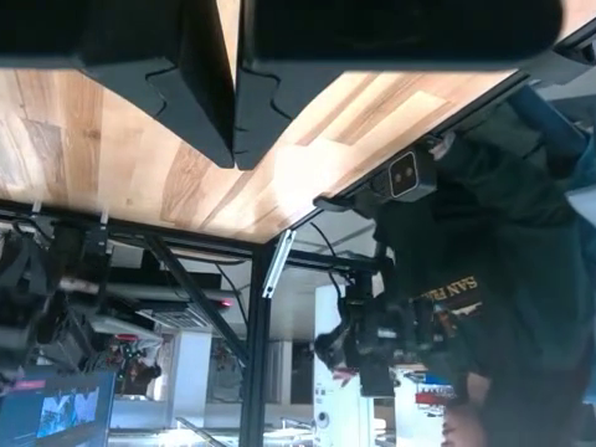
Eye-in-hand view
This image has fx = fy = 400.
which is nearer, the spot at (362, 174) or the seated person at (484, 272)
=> the spot at (362, 174)
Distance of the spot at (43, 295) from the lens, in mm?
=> about 488 mm
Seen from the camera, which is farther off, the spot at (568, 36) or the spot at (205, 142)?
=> the spot at (568, 36)
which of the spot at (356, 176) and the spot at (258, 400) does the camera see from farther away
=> the spot at (258, 400)
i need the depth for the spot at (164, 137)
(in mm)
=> about 451 mm
